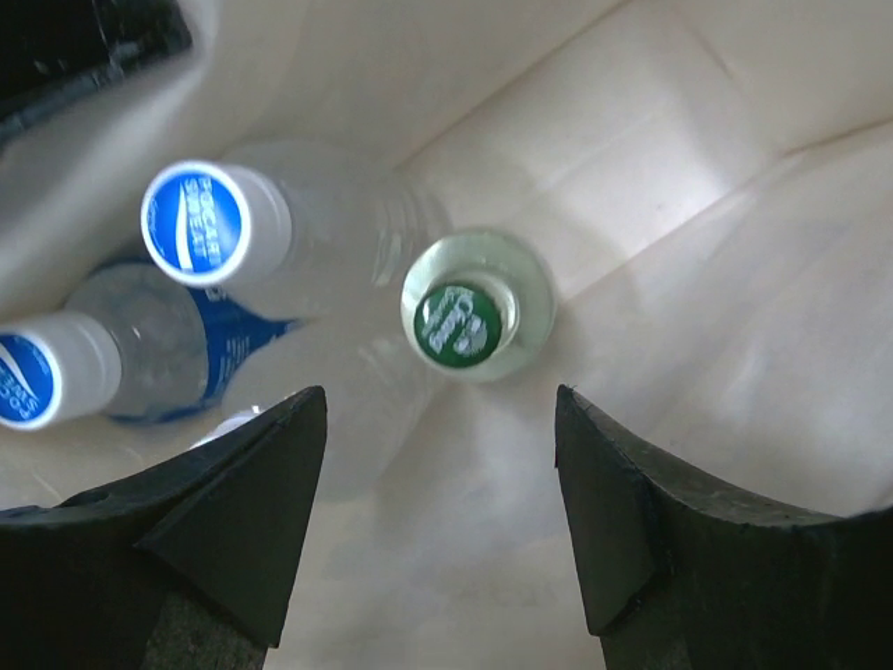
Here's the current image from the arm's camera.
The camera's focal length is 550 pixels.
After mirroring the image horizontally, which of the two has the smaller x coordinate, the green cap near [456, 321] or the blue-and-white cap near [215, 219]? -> The green cap
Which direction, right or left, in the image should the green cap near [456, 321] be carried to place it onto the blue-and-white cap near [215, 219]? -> Left
